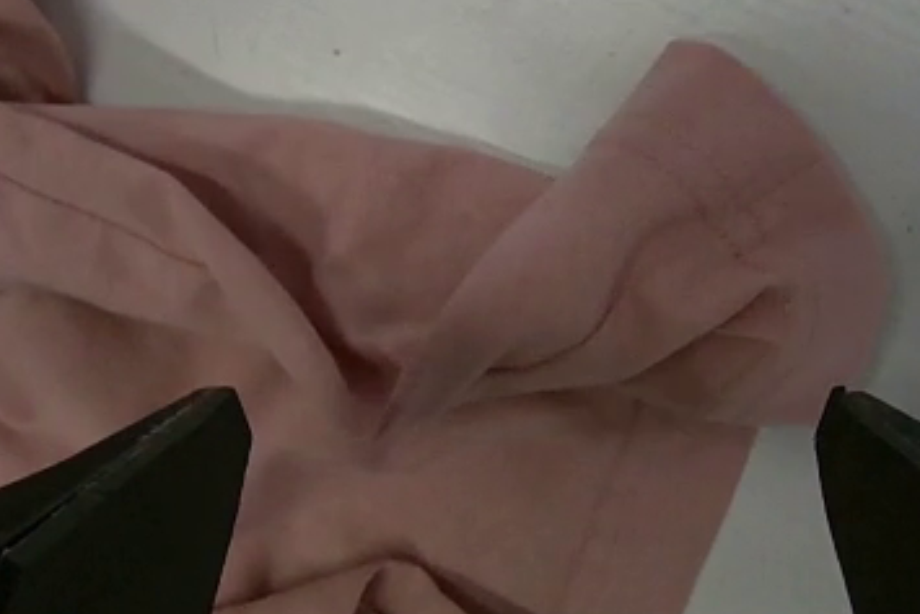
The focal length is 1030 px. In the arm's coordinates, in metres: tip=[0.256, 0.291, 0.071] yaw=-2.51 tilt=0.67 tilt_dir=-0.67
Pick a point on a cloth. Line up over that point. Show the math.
Cloth: at (509, 371)
Going straight down, the gripper lands at: (578, 331)
Gap right in the picture: about -0.015 m
Gap up in the picture: about -0.010 m
Picture right, in the arm's axes = (cos(yaw), sin(yaw)) = (cos(-2.51), sin(-2.51)) = (-0.807, -0.590)
Picture up, in the arm's axes = (-sin(yaw), cos(yaw)) = (0.590, -0.807)
Move = gap right * picture right + gap up * picture up = -0.015 * (-0.807, -0.590) + (-0.010) * (0.590, -0.807) = (0.006, 0.017) m
Goal = tip + move = (0.256, 0.291) + (0.006, 0.017) = (0.262, 0.308) m
Length of the move = sqrt(0.006^2 + 0.017^2) = 0.018 m
Lined up already (within 0.02 m)? 0.018 < 0.02, so yes
